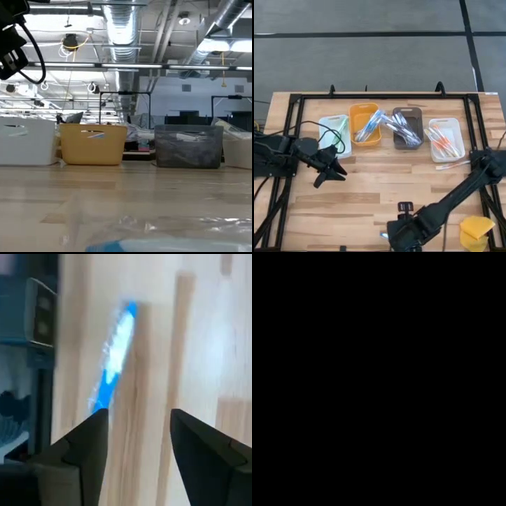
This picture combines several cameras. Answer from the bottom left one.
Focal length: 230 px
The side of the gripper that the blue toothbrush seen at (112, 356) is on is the left.
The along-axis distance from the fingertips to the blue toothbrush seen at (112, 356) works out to 9 centimeters.
